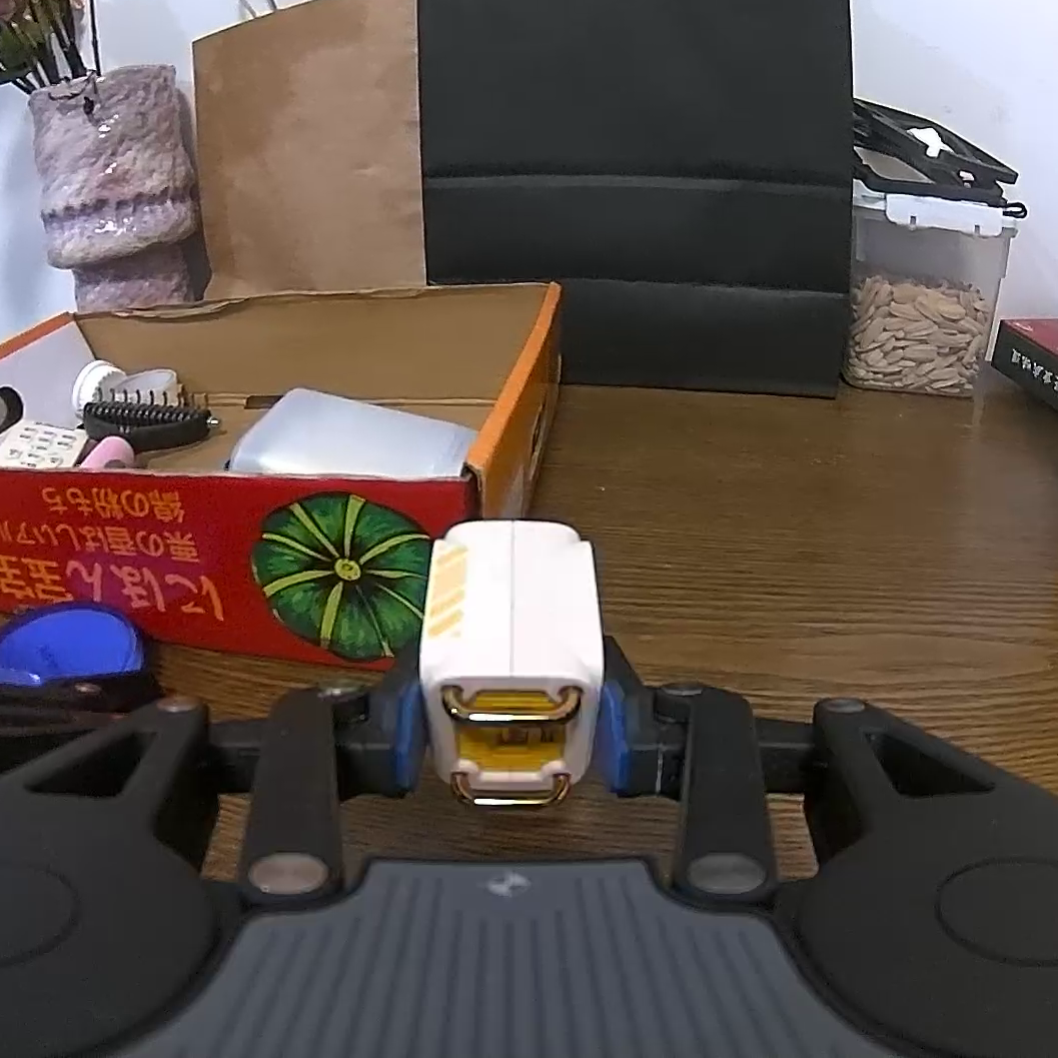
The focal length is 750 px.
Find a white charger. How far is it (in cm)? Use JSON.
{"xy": [510, 644], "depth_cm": 12.0}
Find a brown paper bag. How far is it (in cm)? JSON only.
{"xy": [310, 88], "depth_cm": 45.2}
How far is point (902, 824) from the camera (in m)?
0.059
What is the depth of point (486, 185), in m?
0.414
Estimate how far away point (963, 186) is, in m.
0.351
